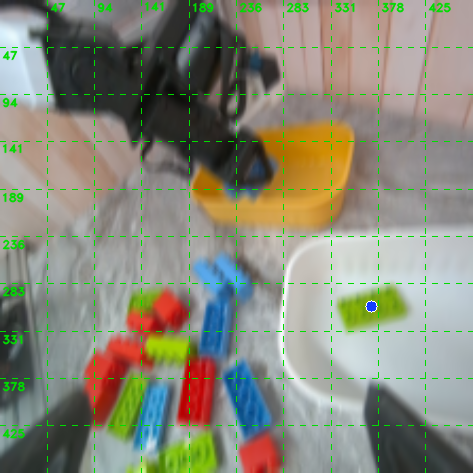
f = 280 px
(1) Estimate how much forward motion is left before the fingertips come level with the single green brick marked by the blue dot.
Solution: Around 0.180 metres to go.
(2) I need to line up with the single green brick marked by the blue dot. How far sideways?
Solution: Estimate: 0.166 metres right.
